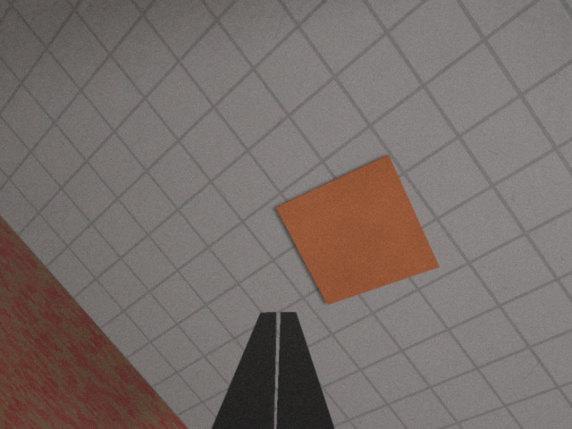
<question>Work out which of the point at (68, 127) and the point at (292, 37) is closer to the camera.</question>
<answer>The point at (292, 37).</answer>
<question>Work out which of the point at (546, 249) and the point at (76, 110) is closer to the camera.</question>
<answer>The point at (546, 249).</answer>
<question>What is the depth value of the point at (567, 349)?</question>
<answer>27.5 cm.</answer>
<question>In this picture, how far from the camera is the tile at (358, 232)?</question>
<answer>28.3 cm.</answer>
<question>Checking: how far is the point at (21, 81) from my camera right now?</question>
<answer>31.5 cm.</answer>
